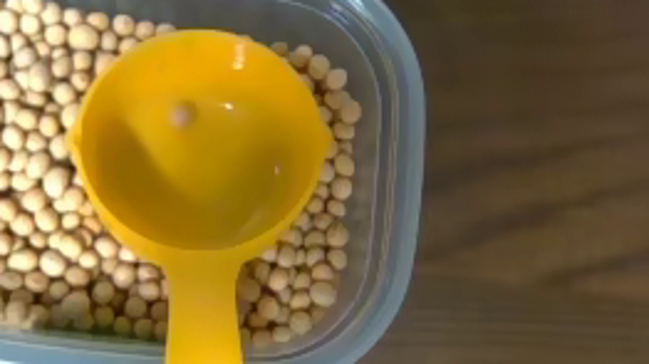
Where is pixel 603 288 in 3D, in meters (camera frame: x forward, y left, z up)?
(0.302, -0.097, -0.039)

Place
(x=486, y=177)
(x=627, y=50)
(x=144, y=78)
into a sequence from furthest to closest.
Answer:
1. (x=627, y=50)
2. (x=486, y=177)
3. (x=144, y=78)

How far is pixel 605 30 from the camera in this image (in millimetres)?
322

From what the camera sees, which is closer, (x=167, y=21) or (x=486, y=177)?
(x=167, y=21)

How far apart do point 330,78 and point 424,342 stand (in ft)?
0.34

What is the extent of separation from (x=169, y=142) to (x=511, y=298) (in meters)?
0.14

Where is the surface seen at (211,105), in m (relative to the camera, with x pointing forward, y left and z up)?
(0.232, 0.033, 0.022)

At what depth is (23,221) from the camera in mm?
214

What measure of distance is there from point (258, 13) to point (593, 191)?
0.14 m

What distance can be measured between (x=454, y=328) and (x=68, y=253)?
0.14 meters

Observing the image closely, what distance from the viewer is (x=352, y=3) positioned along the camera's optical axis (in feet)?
0.74

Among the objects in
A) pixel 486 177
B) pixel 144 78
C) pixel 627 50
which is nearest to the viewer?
pixel 144 78

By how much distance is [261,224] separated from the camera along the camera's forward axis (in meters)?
0.21

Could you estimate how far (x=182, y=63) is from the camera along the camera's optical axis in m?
0.23

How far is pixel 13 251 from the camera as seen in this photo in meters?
0.21

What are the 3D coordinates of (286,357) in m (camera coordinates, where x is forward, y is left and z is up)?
(0.205, 0.010, -0.045)

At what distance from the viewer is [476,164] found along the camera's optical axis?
0.985 ft

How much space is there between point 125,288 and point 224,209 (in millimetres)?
37

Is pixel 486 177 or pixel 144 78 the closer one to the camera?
pixel 144 78

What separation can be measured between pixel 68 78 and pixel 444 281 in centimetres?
14.6

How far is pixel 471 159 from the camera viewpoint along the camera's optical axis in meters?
0.30

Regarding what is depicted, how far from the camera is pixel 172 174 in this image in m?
0.23
